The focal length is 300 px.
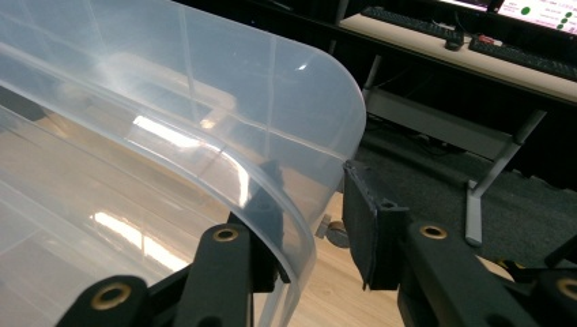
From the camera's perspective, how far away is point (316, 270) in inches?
15.03

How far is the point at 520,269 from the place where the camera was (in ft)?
4.184

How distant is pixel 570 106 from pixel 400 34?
596mm

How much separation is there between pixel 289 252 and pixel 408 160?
6.303ft

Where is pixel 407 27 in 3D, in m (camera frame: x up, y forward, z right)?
(0.583, 1.268, 0.515)

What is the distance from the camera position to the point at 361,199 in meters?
0.082

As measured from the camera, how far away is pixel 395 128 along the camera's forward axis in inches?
82.65

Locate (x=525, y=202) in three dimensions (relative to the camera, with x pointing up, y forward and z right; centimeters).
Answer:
(-22.7, 170.8, 138.5)

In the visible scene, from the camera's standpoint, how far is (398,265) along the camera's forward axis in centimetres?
7.4

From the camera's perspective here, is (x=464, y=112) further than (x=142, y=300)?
Yes

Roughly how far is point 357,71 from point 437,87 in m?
0.536

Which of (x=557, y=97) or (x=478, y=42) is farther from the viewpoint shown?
(x=478, y=42)

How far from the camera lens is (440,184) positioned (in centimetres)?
170.0

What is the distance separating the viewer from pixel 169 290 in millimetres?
62

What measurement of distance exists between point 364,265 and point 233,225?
37 millimetres

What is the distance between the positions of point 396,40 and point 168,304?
1216 mm

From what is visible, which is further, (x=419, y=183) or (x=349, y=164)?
(x=419, y=183)

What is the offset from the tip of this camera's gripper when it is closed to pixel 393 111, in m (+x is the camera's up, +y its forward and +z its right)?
(0.301, 1.553, 0.588)

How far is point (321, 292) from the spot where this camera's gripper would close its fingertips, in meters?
0.291

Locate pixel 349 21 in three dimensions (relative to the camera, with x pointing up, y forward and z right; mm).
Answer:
(579, 1201, 249)

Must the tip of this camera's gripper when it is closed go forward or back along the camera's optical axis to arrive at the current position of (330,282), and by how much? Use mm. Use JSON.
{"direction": "forward", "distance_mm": 259}

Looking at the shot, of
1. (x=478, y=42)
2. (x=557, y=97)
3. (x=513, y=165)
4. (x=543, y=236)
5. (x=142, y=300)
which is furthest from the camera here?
(x=513, y=165)

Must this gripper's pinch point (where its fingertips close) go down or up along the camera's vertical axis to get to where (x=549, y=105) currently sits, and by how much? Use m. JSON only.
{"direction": "up", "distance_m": 0.179}

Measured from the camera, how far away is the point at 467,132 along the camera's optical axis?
5.080ft

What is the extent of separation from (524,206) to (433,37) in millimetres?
1162

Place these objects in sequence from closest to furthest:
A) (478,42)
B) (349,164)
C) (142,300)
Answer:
(142,300) → (349,164) → (478,42)

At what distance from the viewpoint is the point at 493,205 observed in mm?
1632
